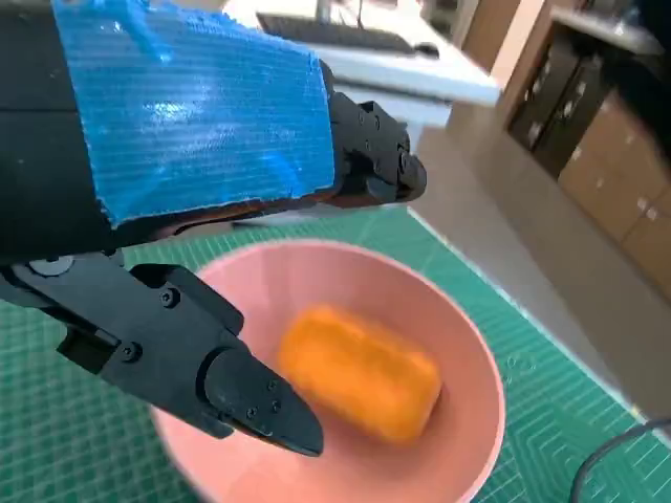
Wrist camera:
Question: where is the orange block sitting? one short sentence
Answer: The orange block is in the pink bowl.

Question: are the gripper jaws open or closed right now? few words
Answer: They're open

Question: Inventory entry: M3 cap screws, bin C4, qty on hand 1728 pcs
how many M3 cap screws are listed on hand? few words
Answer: 1728 pcs

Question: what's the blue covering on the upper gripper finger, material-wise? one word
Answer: Tape

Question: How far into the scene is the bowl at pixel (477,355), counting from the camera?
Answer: Its depth is about 0.264 m.

